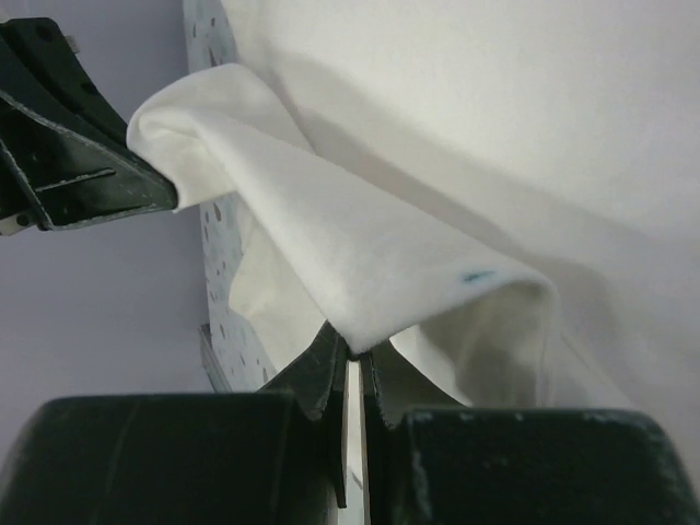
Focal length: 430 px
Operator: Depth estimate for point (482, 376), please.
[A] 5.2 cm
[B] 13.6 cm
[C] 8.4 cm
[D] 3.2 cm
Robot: [B]
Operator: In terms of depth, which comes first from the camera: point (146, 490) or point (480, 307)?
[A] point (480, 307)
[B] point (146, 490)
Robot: [B]
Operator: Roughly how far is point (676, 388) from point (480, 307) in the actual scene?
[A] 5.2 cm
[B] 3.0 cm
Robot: [A]
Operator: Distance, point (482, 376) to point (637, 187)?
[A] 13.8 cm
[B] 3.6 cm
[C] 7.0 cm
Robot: [C]
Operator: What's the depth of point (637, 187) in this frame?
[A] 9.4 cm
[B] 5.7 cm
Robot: [A]
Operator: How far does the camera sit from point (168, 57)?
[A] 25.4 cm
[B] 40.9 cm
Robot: [B]
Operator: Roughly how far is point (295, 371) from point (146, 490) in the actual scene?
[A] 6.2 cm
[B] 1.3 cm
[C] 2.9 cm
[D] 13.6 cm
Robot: [A]
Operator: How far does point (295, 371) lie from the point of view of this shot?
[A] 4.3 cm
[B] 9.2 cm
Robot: [B]
